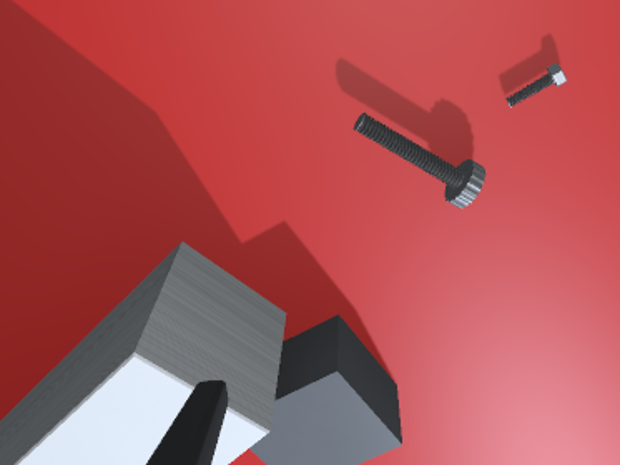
**Question:** Any idea how far the block at column 328, row 407 is from the bolt at column 456, row 180, in inches? No need to be exact. Spell it out.
**Answer:** Four inches.

**Question:** Any idea how far the spot at pixel column 233, row 354 is from the spot at pixel column 305, row 27, in inches? No need to be exact. Spell it out.
**Answer:** Five inches.

**Question:** Any idea how far the spot at pixel column 260, row 402 is from the spot at pixel column 82, row 218, in inches? No need to be exact. Spell it out.
**Answer:** Four inches.

**Question:** Any idea how far the spot at pixel column 73, row 75 is from the spot at pixel column 494, row 364, in inches? No need to be exact. Spell it out.
**Answer:** Nine inches.

**Question:** What distance separates the spot at pixel column 305, row 27 from the camera, in inches? No need to be exact. Spell it out.
**Answer:** Eight inches.

**Question:** Has the bolt at column 456, row 180 got more than 11 inches of space between it and the camera? Answer yes or no.
**Answer:** No.

**Question:** Can you see whether the spot at pixel column 494, row 364 or the spot at pixel column 260, row 402 is farther from the camera?
**Answer:** The spot at pixel column 494, row 364.

